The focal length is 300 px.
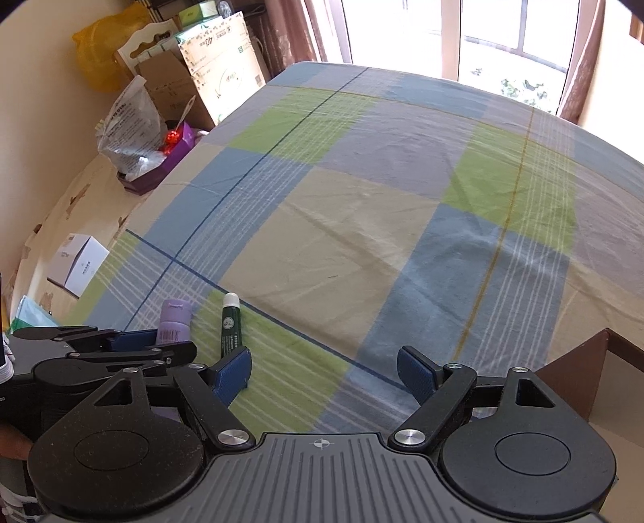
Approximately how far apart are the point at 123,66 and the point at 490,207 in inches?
54.68

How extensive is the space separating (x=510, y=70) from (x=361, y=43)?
1.394 m

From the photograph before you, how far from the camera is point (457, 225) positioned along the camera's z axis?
25.8cm

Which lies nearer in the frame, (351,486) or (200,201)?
(351,486)

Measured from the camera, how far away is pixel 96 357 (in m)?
0.143

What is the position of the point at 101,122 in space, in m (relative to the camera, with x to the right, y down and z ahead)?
(-0.753, -0.537, 0.723)

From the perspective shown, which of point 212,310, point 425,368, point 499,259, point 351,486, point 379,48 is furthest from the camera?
point 379,48

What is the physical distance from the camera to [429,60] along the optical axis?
1195 millimetres

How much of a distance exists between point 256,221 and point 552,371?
28.8cm

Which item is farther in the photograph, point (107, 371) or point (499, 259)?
point (499, 259)

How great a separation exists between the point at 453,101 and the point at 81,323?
59.1cm

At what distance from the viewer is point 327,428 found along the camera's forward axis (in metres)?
0.200

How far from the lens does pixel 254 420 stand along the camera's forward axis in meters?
0.211

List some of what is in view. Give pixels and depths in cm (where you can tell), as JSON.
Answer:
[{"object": "green tube", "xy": [230, 328], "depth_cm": 24.1}, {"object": "plastic bag", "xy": [129, 133], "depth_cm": 81.1}, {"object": "brown container", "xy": [580, 374]}, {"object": "white box", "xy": [77, 264], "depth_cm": 49.7}]

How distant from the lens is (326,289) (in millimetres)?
253

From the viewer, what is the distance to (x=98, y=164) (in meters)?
1.095

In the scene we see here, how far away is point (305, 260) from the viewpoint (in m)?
0.271

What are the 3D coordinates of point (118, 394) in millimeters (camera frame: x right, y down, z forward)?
(-62, 35, 72)
